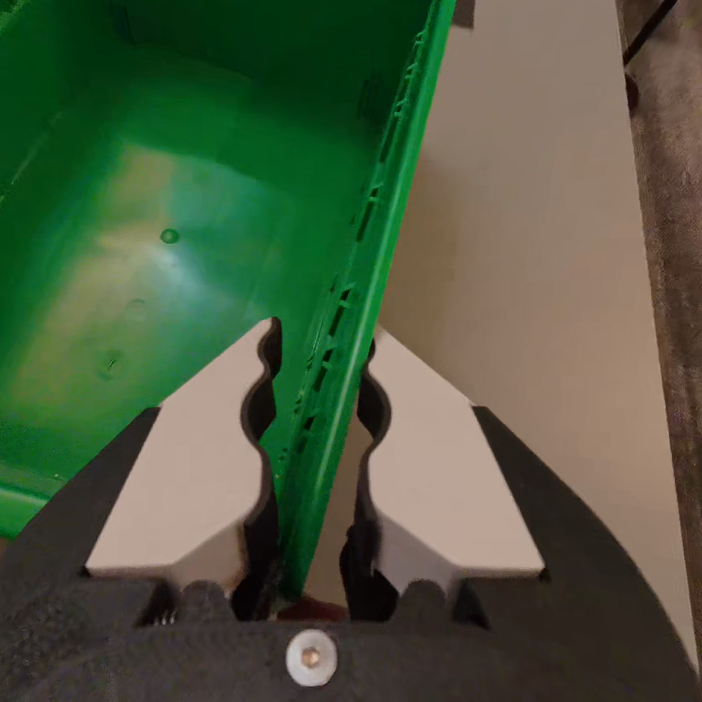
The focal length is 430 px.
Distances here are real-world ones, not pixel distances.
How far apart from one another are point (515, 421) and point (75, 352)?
22.0cm

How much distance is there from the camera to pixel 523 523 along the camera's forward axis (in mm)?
71

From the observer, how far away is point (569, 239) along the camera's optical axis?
0.276 m

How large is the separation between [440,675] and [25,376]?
0.212m

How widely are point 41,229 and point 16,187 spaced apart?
0.099 ft

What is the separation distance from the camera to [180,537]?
0.209ft

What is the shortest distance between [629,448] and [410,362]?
0.181 metres

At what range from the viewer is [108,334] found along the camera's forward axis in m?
0.199

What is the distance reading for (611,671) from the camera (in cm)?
5.4

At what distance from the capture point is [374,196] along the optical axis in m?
0.174

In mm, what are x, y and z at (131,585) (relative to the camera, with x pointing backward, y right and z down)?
(-57, -31, 33)

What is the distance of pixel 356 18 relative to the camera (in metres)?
0.231

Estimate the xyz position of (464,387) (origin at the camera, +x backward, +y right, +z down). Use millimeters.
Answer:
(-227, 58, 19)

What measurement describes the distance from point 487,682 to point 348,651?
16mm

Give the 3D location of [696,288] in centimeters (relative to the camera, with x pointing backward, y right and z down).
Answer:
(-119.2, 88.9, -15.9)

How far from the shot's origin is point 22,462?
17.2 centimetres

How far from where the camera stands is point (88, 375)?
19.0cm
